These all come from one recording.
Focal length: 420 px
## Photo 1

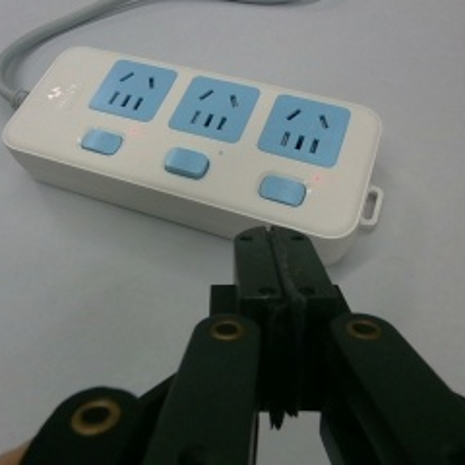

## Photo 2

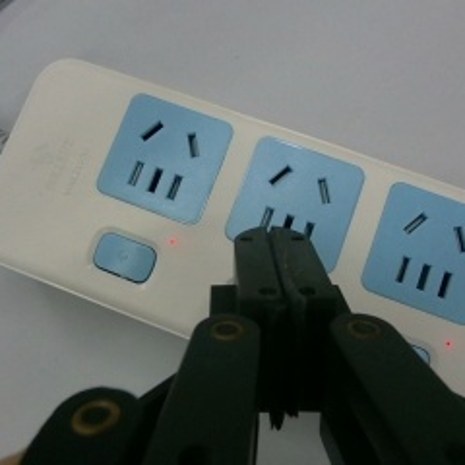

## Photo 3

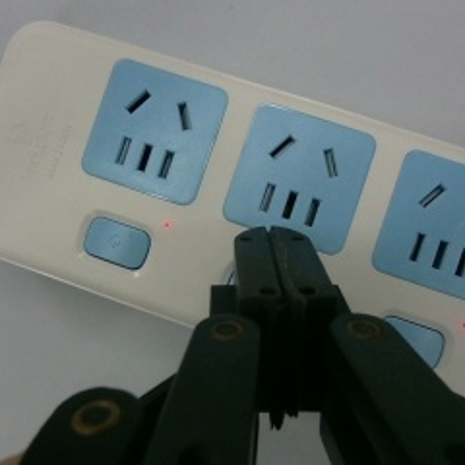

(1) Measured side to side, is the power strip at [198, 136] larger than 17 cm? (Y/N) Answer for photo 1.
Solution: N
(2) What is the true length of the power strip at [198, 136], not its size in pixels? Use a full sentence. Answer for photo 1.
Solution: The object referred to as the power strip at [198, 136] is roughly 17.5 cm long.
